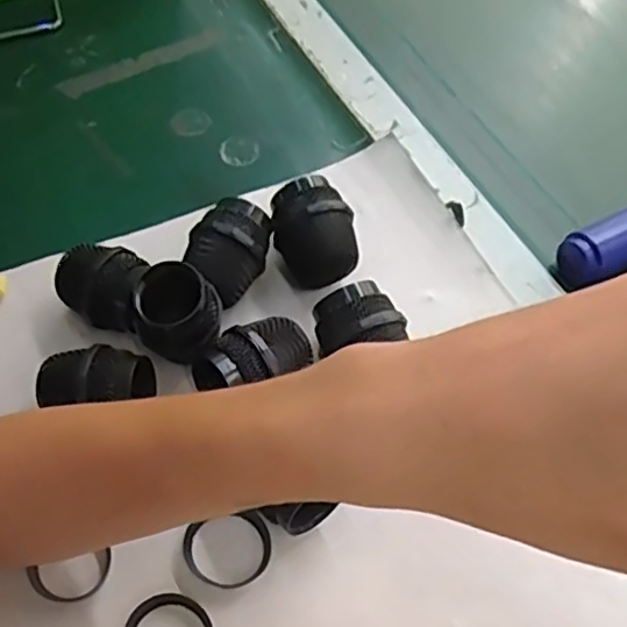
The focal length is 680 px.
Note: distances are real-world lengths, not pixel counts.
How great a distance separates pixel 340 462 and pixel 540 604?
21.7 cm

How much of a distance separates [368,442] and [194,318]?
19.9cm

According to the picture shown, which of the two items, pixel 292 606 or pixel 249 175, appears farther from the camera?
pixel 249 175

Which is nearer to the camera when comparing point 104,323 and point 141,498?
point 141,498

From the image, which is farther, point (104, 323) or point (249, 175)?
point (249, 175)

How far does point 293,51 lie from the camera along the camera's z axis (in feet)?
1.878

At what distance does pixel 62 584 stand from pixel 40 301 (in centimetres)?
17.7

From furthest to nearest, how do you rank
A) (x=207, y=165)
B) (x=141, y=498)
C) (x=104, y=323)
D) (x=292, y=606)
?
1. (x=207, y=165)
2. (x=104, y=323)
3. (x=292, y=606)
4. (x=141, y=498)

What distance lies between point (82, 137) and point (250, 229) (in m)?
0.186

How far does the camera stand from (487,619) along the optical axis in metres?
0.336

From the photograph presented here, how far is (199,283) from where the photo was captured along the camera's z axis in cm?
35.9

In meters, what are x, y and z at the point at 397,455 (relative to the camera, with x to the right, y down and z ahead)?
(0.020, 0.036, 0.176)

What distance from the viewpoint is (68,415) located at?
0.262 m

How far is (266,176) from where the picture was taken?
490mm

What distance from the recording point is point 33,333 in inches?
15.58

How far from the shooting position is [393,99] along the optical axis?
53.8 centimetres

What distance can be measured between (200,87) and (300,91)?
7.8cm

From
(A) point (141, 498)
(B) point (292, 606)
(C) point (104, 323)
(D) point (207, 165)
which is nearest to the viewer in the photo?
(A) point (141, 498)

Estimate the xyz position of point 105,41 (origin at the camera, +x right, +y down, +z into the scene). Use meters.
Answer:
(-0.174, -0.223, 0.564)

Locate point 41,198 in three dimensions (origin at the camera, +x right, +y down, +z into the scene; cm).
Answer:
(-19.7, -8.4, 47.5)

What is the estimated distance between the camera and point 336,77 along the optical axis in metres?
0.555

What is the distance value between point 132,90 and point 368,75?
0.181 metres

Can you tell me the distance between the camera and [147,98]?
53.4 cm
